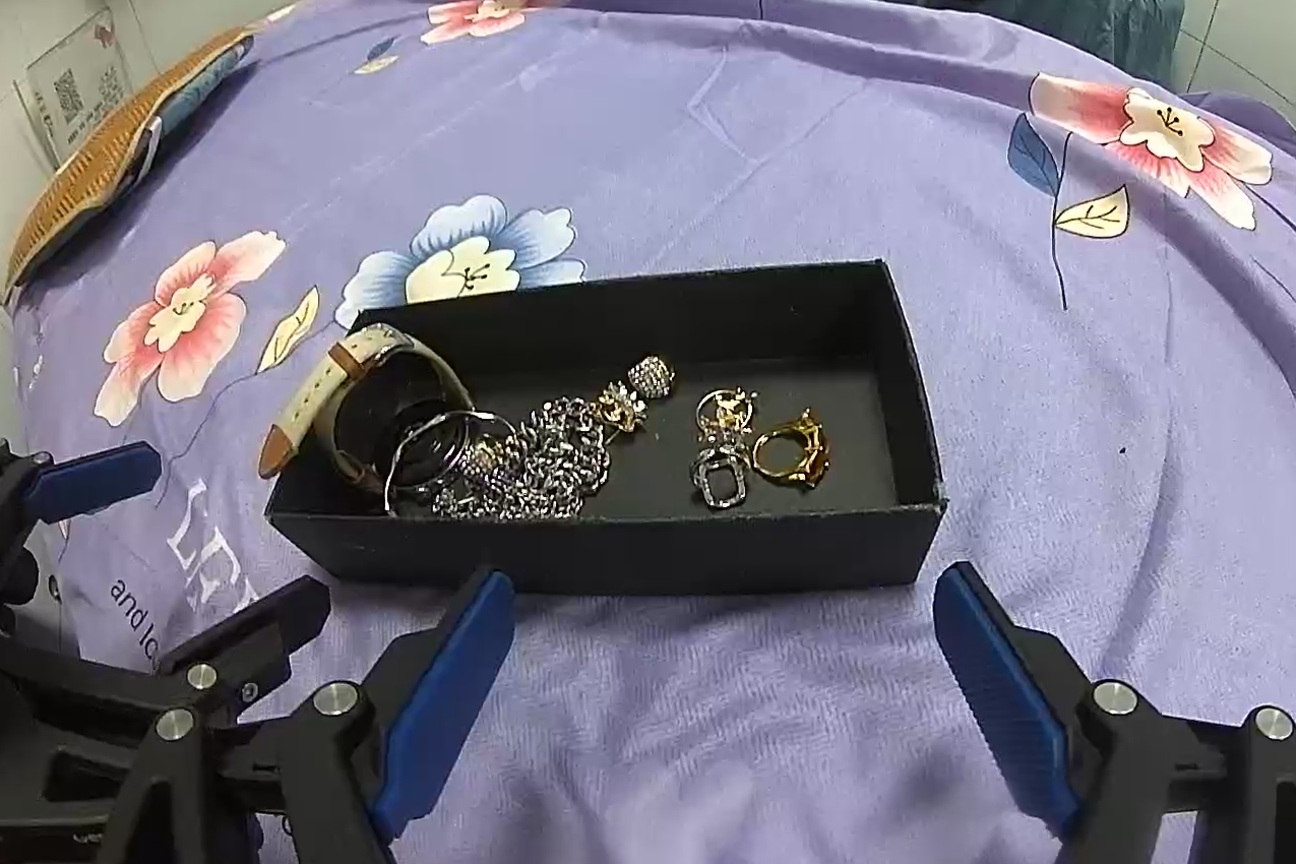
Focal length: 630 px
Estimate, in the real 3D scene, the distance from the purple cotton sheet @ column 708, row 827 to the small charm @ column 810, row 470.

Around 11.0 cm, point to point.

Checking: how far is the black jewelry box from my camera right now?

It's roughly 21.9 cm from the lens.

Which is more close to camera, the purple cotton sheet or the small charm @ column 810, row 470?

That would be the purple cotton sheet.

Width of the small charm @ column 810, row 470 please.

Just about 2.3 cm.

